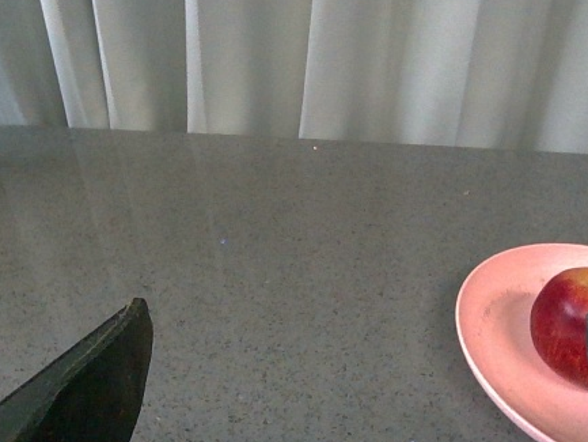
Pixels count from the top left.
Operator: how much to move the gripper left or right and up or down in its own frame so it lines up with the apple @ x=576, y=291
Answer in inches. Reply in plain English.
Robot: The sideways and vertical offset from the gripper's axis to the apple @ x=576, y=291 is 6.6 in right and 6.3 in down.
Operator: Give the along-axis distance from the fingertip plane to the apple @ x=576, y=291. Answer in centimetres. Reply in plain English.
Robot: Counting only the direction the gripper points, the apple @ x=576, y=291 is ahead of the jaw tips by 20.9 cm.
